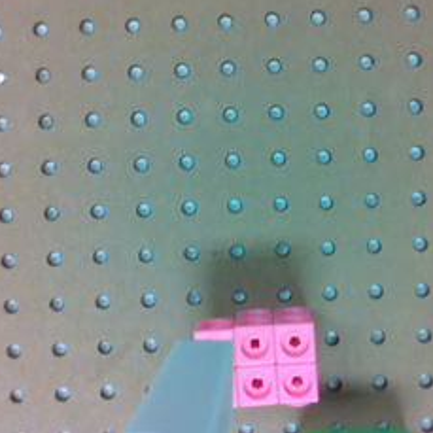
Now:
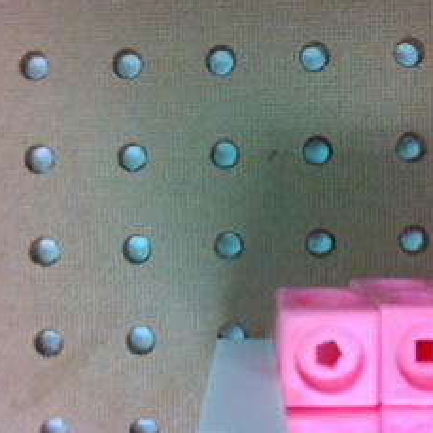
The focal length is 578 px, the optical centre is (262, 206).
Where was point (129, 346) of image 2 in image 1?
[144, 349]
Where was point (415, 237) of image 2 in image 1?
[286, 292]
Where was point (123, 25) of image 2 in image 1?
[141, 191]
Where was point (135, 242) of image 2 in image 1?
[147, 296]
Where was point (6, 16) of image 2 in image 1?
[84, 187]
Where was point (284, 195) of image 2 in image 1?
[221, 273]
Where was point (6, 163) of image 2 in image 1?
[84, 259]
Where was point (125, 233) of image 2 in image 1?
[142, 292]
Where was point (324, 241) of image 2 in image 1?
[241, 295]
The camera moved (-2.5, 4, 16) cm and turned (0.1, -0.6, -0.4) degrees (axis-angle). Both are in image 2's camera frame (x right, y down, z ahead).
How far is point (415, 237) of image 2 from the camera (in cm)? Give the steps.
Match in image 1: (286, 292)
Lens distortion: small
Corrected for the turn = (286, 292) rotated by (-0.1, 0.6, 0.4) degrees = (291, 293)
Parallax in x = 291 − 415 = -124 px
Pixels from centre = 291 − 262 = 29 px
Depth = (focal length × move right − pixels from centre × move ahead) / parallax = (578 × (-2.5) − 29 × 16) / (-124) = (-1445 − 464) / (-124) = -1909 / (-124) = 15.4 cm
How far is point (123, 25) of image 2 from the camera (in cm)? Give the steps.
Match in image 1: (141, 191)
Lens distortion: small
Corrected for the turn = (141, 191) rotated by (-0.1, 0.6, 0.4) degrees = (147, 191)
Parallax in y = 191 − 25 = 166 px
Pixels from centre = 191 − 206 = -15 px
Depth = (focal length × move down − pixels from centre × move ahead) / parallax = (578 × 4 − (-15) × 16) / 166 = (2312 − (-240)) / 166 = 2552 / 166 = 15.4 cm
